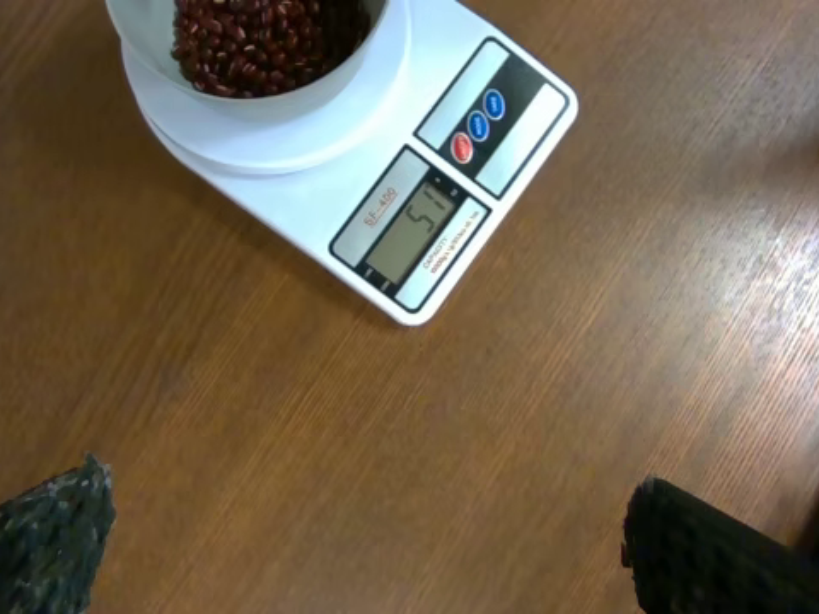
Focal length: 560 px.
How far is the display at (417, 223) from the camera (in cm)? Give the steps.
Real size: about 5.1 cm
Opposite edges: (381, 272), (441, 193)
Apparent size = sqrt((441 - 381)^2 + (272 - 193)^2) = 99 px
Depth = focal length * real size / apparent size = 560 * 5.1 / 99 = 28.8 cm
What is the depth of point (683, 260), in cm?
29.7
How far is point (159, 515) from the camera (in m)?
0.284
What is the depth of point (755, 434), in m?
0.288
